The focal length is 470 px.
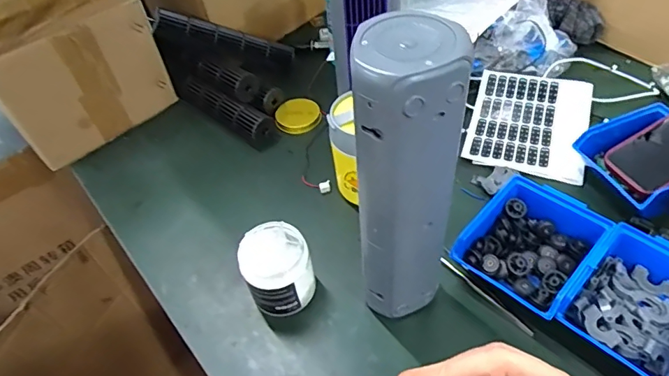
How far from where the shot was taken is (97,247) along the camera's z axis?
0.943 meters

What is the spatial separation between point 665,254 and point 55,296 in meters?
0.988

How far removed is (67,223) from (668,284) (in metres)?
1.346

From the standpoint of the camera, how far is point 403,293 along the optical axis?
0.484 metres

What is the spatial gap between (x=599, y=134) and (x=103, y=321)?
39.96 inches

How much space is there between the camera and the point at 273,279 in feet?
1.601

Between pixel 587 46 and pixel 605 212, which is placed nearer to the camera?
pixel 605 212

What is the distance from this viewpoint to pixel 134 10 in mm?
693

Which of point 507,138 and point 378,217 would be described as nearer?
point 378,217

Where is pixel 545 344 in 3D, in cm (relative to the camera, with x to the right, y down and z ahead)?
(21.4, 15.9, 48.0)

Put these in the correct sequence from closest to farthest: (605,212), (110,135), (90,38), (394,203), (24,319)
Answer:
(394,203) < (605,212) < (90,38) < (110,135) < (24,319)

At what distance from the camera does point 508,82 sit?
2.432 ft

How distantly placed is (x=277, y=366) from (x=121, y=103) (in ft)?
1.641

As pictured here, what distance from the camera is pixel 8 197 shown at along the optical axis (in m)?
1.143

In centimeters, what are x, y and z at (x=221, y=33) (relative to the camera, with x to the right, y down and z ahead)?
(-18.9, -25.7, 78.7)

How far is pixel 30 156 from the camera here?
1.162 meters

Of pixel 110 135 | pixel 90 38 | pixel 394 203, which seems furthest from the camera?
pixel 110 135

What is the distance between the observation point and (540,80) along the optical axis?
72.9cm

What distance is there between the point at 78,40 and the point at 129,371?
806 mm

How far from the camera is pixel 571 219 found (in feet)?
1.736

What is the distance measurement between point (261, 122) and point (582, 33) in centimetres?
54.6

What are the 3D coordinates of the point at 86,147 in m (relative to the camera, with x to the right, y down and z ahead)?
(-0.393, -0.064, 0.751)

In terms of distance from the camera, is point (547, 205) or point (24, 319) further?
point (24, 319)
